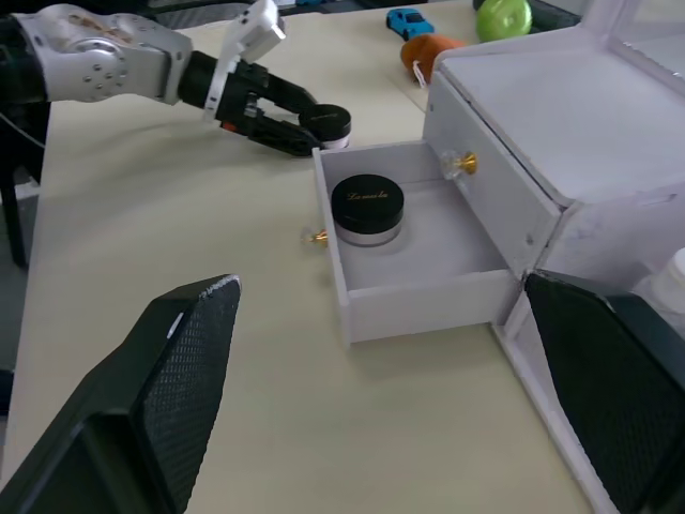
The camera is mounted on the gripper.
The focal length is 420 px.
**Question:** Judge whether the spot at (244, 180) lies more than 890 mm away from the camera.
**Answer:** No

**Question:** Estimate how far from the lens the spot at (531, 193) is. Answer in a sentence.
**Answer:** The distance from the camera to the spot at (531, 193) is 199 mm.

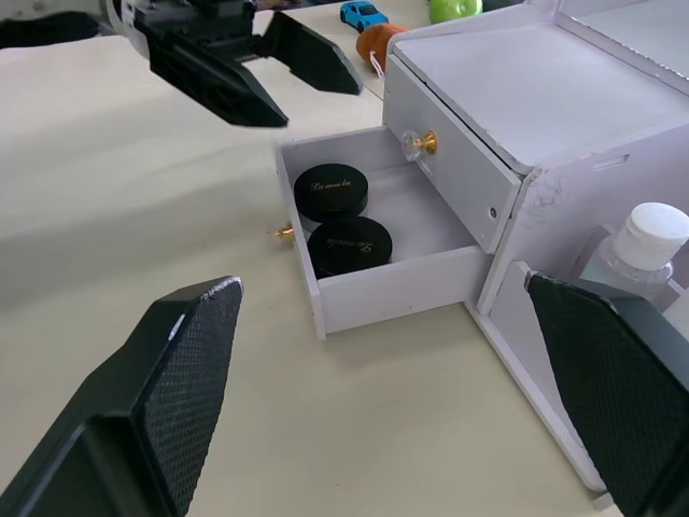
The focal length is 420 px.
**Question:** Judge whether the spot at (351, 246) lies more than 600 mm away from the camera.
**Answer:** No

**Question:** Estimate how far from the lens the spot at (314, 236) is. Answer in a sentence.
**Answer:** The distance from the camera to the spot at (314, 236) is 276 mm.

